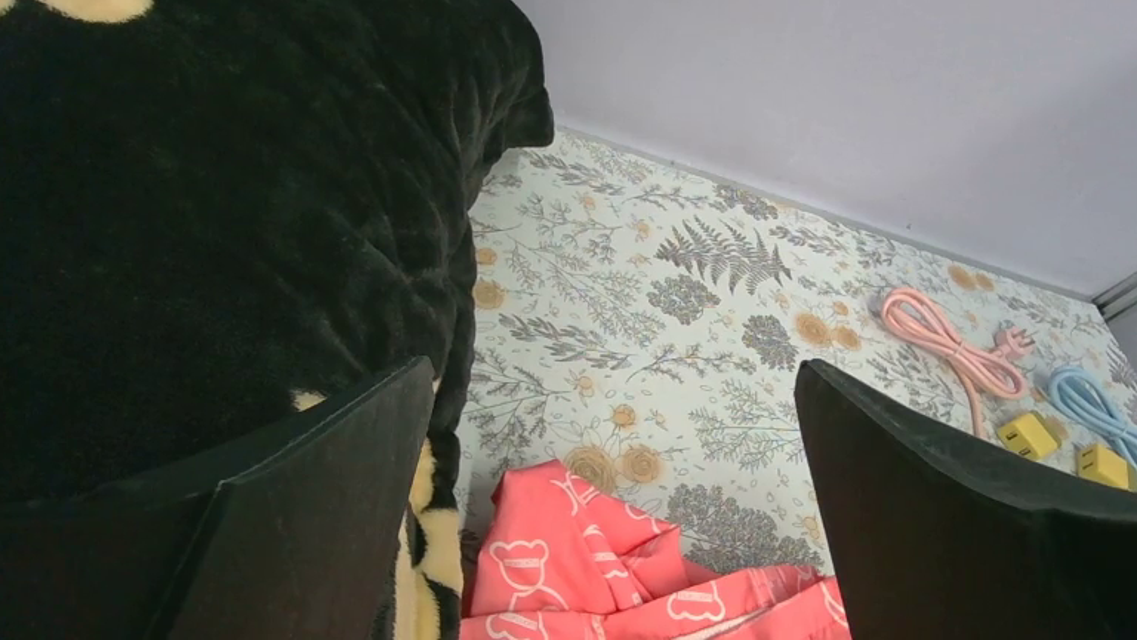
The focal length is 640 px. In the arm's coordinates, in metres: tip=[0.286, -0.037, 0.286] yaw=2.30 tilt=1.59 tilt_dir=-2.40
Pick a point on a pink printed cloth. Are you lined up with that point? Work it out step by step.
Pink printed cloth: at (588, 577)
Going straight down, the gripper lands: below the picture
Gap right in the picture ≈ 0.067 m
Gap up in the picture ≈ 0.027 m
Picture right, in the arm's axes = (cos(yaw), sin(yaw)) = (cos(2.30), sin(2.30)) = (-0.666, 0.746)
Picture up, in the arm's axes = (-sin(yaw), cos(yaw)) = (-0.746, -0.666)
Move = gap right · picture right + gap up · picture up = 0.067 · (-0.666, 0.746) + 0.027 · (-0.746, -0.666) = (-0.065, 0.032) m
New position = tip + move = (0.286, -0.037) + (-0.065, 0.032) = (0.221, -0.005) m
Length of the move = √((-0.065)² + 0.032²) = 0.072 m
Lined up (within 0.02 m)? 0.072 ≥ 0.02, so no
